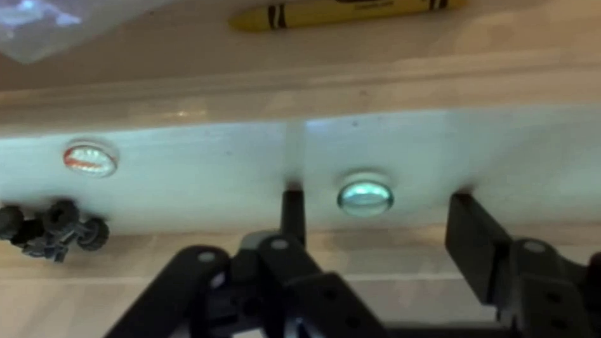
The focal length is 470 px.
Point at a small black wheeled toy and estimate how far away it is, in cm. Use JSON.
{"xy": [51, 231], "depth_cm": 17.5}
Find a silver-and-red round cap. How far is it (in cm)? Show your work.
Pixel: (91, 160)
Edge pixels: (64, 151), (116, 165)
Apparent span = sqrt((116 - 64)^2 + (165 - 151)^2) = 54 px
Real span: about 1.6 cm
Distance from the camera = focal length * real span / apparent span = 470 * 1.6 / 54 = 13.9 cm
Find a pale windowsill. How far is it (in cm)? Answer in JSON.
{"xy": [210, 178], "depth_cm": 15.7}
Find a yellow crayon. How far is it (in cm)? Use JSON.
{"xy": [350, 6], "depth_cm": 17.4}
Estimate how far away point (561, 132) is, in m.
0.128
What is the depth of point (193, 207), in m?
0.178
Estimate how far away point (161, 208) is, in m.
0.180
